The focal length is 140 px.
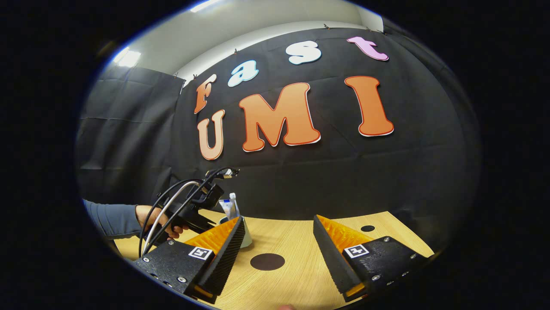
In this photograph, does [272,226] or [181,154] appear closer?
[272,226]

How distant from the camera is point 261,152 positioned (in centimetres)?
63.0

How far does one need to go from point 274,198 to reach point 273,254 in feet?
1.00

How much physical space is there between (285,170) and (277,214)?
9.51 inches

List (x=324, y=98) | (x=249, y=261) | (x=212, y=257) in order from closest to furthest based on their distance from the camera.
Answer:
(x=212, y=257), (x=249, y=261), (x=324, y=98)

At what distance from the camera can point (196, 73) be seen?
888 millimetres

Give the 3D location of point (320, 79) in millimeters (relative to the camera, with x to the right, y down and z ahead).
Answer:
(202, -423, 466)

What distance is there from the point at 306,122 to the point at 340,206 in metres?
0.41

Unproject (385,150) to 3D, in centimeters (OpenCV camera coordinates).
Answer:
(43.0, -7.7, 41.0)

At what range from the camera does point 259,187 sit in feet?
2.15

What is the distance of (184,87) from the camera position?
89.8 cm

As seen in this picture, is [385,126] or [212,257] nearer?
[212,257]

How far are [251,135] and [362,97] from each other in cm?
52.4

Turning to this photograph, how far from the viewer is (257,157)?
0.64 metres

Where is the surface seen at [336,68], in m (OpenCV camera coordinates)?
(0.278, -0.495, 0.424)

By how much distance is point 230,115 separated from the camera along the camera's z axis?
2.263ft

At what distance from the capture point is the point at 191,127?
0.86 metres

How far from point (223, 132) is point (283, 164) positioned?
40.0 centimetres

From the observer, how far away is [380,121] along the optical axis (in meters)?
0.39

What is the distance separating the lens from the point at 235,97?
26.26 inches

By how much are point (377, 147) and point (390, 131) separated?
0.10 metres

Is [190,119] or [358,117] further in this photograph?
[190,119]

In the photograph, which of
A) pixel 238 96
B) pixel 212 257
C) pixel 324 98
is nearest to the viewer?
pixel 212 257
